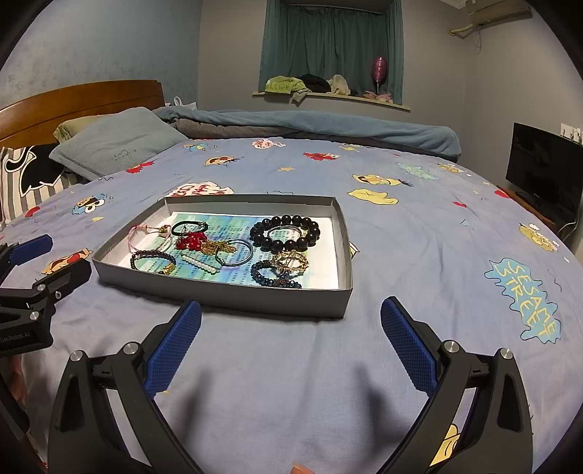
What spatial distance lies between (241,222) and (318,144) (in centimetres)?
74.6

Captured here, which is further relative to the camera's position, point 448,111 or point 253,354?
point 448,111

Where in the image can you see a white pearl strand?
[200,264]

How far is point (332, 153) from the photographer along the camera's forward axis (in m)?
0.782

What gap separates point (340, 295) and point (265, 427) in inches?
4.29

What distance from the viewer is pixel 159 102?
1.318m

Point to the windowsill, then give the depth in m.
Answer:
(334, 96), 1.856 m

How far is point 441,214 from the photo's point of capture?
353 millimetres

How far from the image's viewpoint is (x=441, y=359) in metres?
0.055

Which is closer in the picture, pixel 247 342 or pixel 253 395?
pixel 253 395

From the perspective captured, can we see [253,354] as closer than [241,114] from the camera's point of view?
Yes

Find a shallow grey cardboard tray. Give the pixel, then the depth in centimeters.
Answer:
(226, 293), 17.4 centimeters

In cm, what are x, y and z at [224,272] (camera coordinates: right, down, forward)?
(-6.9, 3.6, 23.3)

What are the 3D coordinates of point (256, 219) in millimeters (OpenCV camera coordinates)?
(-48, -29, 332)

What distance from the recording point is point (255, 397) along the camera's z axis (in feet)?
0.393

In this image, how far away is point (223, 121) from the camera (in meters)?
1.078

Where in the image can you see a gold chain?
[216,247]

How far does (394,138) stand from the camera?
967 mm

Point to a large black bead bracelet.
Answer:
(286, 233)

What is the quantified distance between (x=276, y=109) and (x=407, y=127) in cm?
148.2

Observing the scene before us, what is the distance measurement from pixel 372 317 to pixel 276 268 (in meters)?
0.109

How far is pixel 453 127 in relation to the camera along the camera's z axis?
1.680 meters
